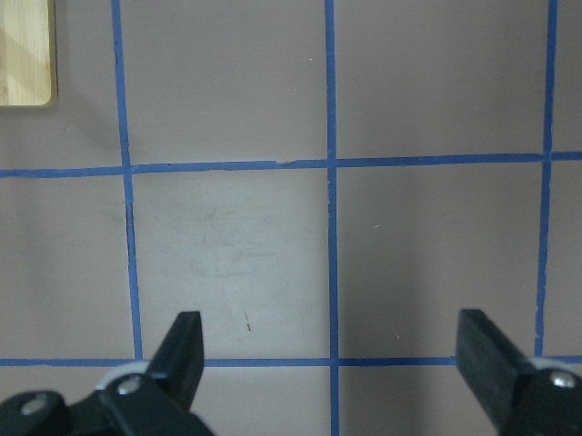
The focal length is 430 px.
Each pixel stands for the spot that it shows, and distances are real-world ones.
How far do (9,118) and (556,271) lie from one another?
0.659 m

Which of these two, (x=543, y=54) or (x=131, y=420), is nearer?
(x=131, y=420)

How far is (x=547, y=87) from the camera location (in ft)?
1.527

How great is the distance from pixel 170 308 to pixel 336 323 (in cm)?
20.1

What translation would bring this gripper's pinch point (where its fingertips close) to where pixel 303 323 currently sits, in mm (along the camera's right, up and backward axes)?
(-6, -89, -348)

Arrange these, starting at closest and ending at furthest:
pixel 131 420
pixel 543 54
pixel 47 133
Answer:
pixel 131 420 → pixel 543 54 → pixel 47 133

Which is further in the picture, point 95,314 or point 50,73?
point 95,314

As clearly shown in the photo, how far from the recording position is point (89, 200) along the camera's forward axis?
50.2cm

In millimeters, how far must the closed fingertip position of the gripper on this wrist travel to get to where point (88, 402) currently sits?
85

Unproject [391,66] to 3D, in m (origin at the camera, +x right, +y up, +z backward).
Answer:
(0.103, 0.166, -0.471)

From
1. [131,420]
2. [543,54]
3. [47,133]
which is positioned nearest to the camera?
[131,420]

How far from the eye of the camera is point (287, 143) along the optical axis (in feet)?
1.592

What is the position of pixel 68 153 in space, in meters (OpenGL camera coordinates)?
(-0.269, 0.073, -0.497)

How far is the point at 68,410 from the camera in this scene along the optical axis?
98mm

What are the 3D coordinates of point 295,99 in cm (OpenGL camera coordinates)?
(-0.4, 13.2, -48.0)

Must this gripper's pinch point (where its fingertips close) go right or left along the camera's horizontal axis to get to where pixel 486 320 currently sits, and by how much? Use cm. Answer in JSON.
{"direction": "right", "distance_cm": 4.7}

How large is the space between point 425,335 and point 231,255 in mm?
247

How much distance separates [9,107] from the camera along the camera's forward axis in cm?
49.4

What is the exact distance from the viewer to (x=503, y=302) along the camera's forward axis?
49.4cm

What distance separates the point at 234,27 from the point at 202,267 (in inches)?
10.88

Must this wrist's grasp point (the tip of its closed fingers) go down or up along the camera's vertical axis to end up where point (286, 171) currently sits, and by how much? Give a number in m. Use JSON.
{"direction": "up", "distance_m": 0.091}

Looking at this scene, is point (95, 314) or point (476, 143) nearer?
point (476, 143)

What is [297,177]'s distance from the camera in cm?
48.9

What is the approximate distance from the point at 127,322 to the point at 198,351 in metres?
0.424

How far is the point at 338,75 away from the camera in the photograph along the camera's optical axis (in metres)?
0.475

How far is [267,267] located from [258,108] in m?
0.184

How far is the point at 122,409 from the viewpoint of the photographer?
0.090 meters
